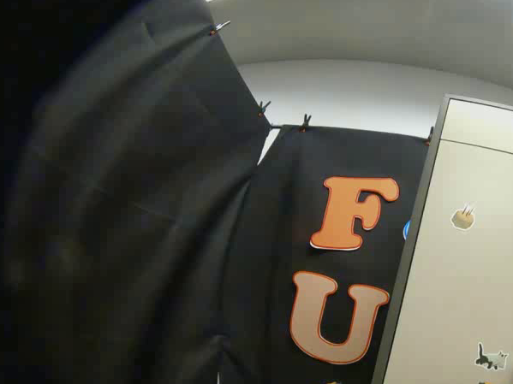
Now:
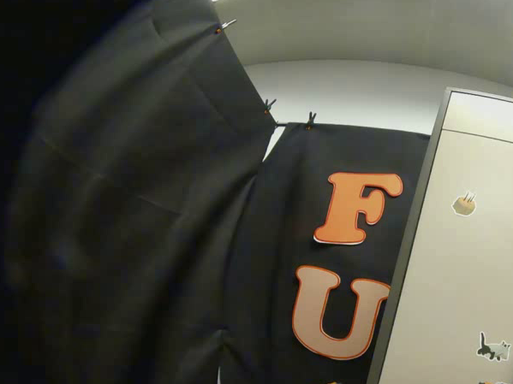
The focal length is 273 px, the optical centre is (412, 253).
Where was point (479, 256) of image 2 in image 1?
[477, 269]
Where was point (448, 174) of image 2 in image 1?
[447, 187]
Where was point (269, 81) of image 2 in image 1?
[263, 82]
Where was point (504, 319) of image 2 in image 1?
[501, 330]
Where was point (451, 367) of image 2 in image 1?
[451, 374]
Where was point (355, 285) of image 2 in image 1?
[353, 291]
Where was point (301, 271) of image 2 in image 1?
[297, 277]
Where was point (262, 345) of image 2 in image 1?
[260, 349]
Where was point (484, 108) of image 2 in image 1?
[483, 117]
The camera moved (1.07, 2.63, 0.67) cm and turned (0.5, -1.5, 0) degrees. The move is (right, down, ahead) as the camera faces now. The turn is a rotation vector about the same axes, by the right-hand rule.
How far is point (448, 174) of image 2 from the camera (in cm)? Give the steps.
Match in image 1: (447, 187)
Lens distortion: too large to triangulate
Depth ≈ 44.0 cm
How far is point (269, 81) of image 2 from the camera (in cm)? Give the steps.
Match in image 1: (263, 82)
Lens distortion: too large to triangulate
Depth ≈ 144.7 cm
